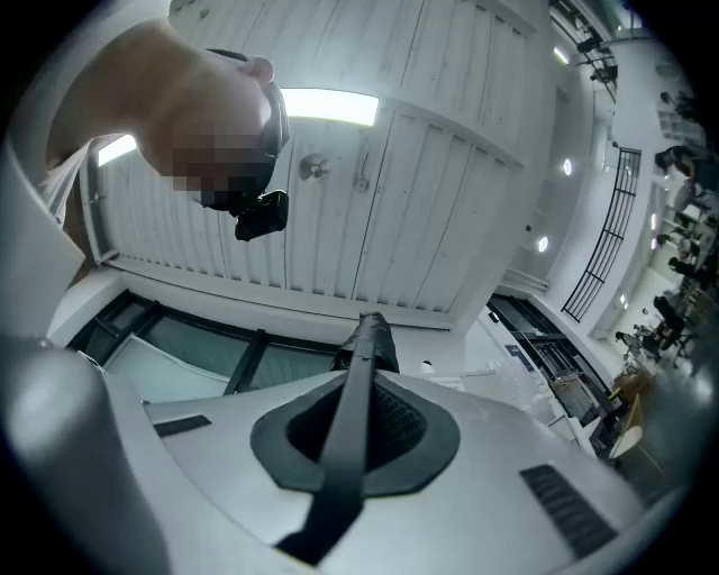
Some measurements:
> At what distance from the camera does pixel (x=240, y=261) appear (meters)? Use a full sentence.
Pixel (x=240, y=261) has a depth from the camera of 1.52 m.
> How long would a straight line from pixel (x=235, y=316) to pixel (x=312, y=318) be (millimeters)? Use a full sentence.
The direct distance between pixel (x=235, y=316) and pixel (x=312, y=318) works out to 856 mm.
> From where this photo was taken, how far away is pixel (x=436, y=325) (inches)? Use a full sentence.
From where the picture was taken, pixel (x=436, y=325) is about 72 in away.
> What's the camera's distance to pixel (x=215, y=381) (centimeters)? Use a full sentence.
In this image, the depth of pixel (x=215, y=381) is roughly 111 cm.
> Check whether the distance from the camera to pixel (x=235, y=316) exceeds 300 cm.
No.
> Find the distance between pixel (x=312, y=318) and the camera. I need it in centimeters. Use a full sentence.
Pixel (x=312, y=318) is at a depth of 160 cm.
